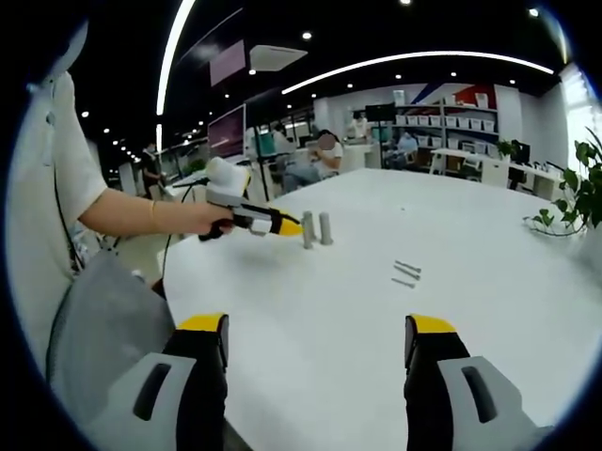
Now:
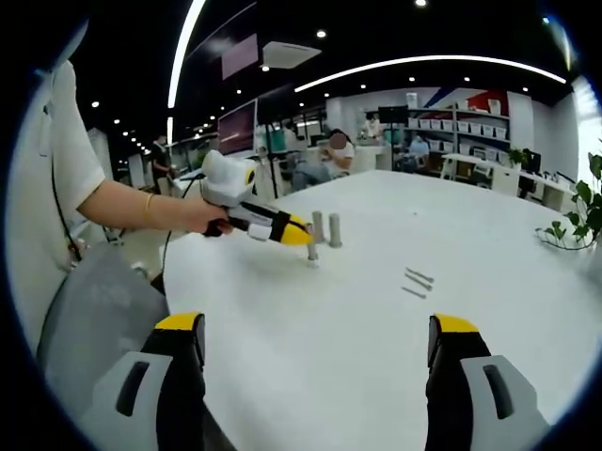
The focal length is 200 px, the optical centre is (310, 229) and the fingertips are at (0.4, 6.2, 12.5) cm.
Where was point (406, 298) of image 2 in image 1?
[396, 289]
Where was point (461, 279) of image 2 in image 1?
[448, 269]
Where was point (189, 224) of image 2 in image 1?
[195, 225]
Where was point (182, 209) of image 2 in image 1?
[187, 212]
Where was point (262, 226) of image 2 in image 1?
[264, 221]
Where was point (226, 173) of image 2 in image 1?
[230, 176]
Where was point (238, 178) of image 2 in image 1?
[240, 180]
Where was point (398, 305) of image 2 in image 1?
[388, 295]
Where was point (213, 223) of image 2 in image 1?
[217, 223]
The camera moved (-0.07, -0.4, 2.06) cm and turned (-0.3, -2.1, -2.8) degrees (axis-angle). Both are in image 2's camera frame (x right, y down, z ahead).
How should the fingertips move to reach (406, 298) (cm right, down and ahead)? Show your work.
In image 1: (396, 289)
Lens distortion: too large to triangulate
Estimated depth ~ 24.1 cm
Right of the camera ~ 13.2 cm
Down from the camera ~ 9.5 cm
From the fingertips = (right, down, depth) - fingertips = (13.2, 9.5, 24.1) - (0.4, 6.2, 12.5) = (12.8, 3.3, 11.6) cm
Between the fingers? no
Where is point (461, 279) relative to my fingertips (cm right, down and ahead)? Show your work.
In image 1: (448, 269)
Lens distortion: too large to triangulate
Estimated depth ~ 24.6 cm
Right of the camera ~ 24.2 cm
Down from the camera ~ 8.0 cm
From the fingertips = (right, down, depth) - fingertips = (24.2, 8.0, 24.6) - (0.4, 6.2, 12.5) = (23.8, 1.8, 12.1) cm
Between the fingers? no
